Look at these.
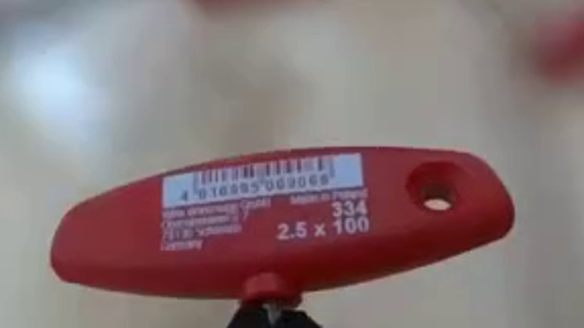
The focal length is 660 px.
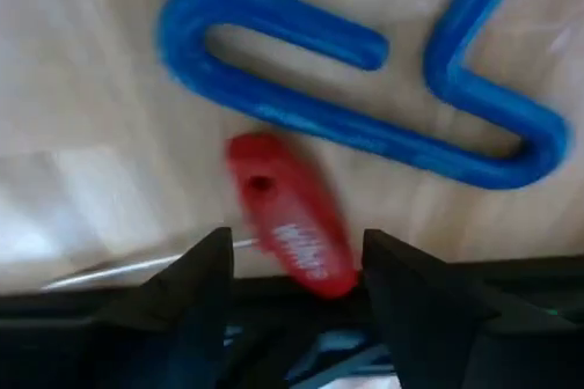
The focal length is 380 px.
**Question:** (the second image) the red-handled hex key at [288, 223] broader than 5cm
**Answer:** No.

